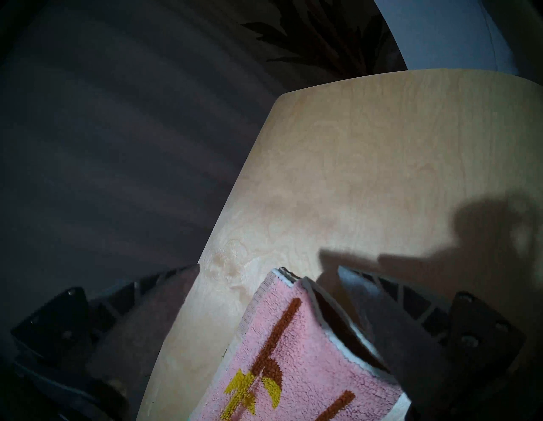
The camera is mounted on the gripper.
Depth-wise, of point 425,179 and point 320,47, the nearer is point 425,179.
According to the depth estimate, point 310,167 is 26.2 centimetres from the camera.
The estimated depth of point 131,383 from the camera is 5.2 centimetres.
